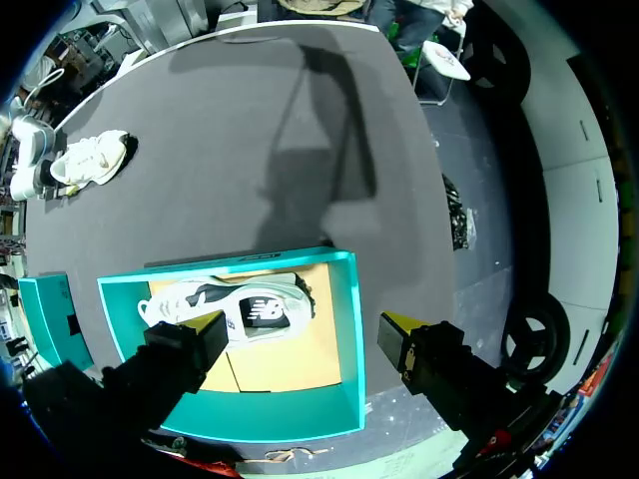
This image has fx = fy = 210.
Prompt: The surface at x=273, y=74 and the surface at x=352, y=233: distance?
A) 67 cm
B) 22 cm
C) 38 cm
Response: C)

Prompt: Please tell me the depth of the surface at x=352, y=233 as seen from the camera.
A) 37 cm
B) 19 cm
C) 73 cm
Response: A)

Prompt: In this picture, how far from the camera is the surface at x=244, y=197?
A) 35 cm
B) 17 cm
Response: A)

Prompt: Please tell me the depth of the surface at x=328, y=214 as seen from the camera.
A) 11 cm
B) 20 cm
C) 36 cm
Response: C)

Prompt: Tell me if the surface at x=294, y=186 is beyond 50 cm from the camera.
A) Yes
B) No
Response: B)

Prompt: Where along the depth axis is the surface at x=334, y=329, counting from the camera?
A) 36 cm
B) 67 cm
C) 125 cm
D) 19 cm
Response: A)

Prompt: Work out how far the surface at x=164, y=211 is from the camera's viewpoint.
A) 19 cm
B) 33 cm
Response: B)

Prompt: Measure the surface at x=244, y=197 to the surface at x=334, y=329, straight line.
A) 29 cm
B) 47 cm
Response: A)

